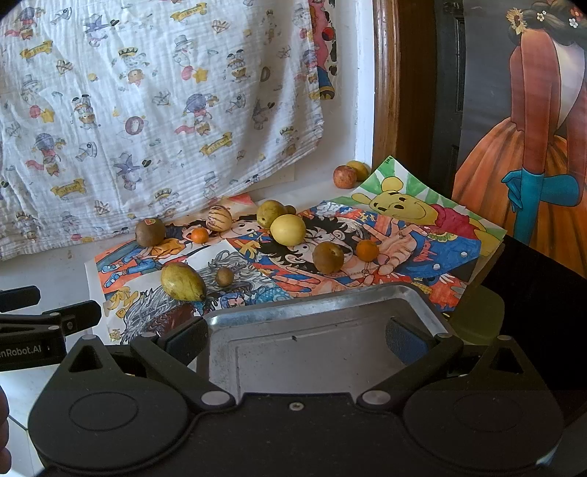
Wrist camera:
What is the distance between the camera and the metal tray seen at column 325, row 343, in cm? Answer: Approximately 30.9 centimetres
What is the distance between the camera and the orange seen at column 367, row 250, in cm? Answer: Approximately 43.1 centimetres
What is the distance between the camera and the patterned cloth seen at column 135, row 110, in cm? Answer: Approximately 37.4 centimetres
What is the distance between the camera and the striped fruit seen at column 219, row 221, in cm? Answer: Approximately 51.4 centimetres
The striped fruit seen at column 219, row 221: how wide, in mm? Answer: Approximately 49 millimetres
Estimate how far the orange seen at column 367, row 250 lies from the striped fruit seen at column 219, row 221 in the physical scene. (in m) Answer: Approximately 0.281 metres
